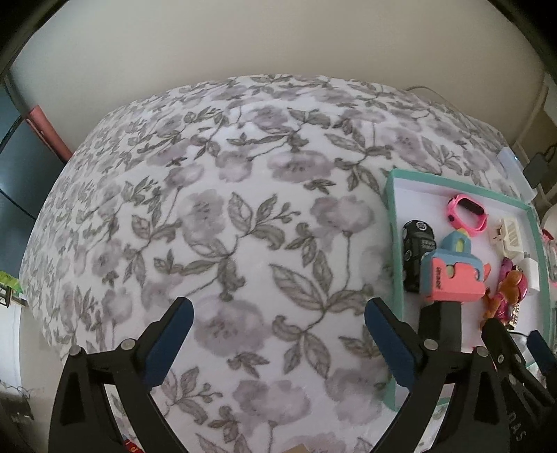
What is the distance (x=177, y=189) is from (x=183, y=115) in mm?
211

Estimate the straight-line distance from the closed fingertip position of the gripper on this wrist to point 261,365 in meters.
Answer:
0.09

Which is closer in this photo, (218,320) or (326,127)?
(218,320)

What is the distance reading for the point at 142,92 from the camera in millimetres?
470

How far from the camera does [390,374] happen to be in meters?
0.15

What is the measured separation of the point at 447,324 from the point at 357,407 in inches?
4.13

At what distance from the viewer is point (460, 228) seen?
17.8 cm

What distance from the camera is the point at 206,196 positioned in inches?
9.80

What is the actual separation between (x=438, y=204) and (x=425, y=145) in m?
0.11

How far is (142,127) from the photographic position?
37.3cm

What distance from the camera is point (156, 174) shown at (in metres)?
0.28

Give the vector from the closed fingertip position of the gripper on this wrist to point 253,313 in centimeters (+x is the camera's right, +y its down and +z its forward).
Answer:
(-2.1, 3.2, 5.6)

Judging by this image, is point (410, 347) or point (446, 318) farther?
point (446, 318)

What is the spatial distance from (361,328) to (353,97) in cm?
36.7

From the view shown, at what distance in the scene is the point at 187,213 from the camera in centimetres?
24.2

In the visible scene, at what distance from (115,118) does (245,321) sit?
0.74 meters

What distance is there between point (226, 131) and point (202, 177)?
90mm

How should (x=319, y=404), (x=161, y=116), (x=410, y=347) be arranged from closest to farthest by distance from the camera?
(x=410, y=347) < (x=319, y=404) < (x=161, y=116)

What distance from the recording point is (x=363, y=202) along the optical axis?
0.22m

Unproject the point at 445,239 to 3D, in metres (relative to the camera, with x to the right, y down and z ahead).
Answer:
(0.171, 0.000, 0.168)

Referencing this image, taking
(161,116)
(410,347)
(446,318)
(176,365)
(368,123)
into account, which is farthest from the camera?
(161,116)

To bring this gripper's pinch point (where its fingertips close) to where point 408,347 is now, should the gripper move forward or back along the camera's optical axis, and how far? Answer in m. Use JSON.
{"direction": "back", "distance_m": 0.067}

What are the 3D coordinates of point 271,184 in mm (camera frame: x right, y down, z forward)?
(-7, -63, 243)

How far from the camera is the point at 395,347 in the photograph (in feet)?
0.23

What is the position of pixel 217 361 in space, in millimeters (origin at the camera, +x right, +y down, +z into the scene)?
(-56, 113, 170)

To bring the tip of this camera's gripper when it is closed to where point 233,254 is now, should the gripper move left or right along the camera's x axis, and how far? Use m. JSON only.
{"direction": "left", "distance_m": 0.045}

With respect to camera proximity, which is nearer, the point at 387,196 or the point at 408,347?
the point at 408,347
